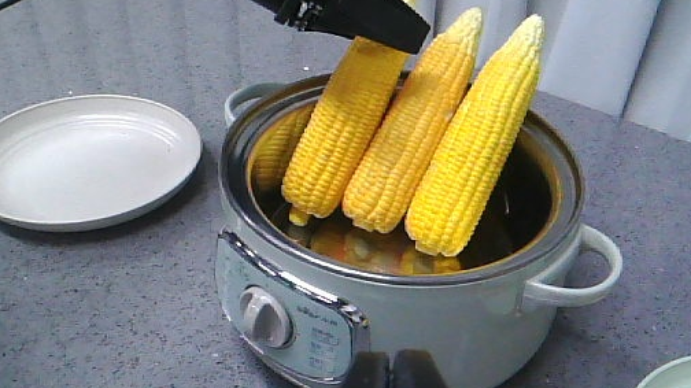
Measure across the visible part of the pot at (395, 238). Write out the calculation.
Physical span ≈ 24.0 cm
Opposite edges: (221, 231), (616, 247)
Span in the image = √((616 − 221)² + (247 − 231)²) = 395 px
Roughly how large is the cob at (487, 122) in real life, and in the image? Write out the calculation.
Physical span ≈ 18.3 cm
Opposite edges: (425, 251), (539, 17)
Span in the image = √((539 − 425)² + (251 − 17)²) = 260 px
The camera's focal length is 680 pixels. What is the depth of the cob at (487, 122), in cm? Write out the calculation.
Depth = focal length × physical span ÷ span in the image = 680 × 18.3 ÷ 260 = 47.9 cm
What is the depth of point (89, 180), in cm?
60.6
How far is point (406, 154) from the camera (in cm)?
48.3
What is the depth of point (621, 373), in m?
0.492
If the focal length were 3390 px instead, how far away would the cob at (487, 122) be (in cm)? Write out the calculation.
Depth = focal length × physical span ÷ span in the image = 3390 × 18.3 ÷ 260 = 238.6 cm
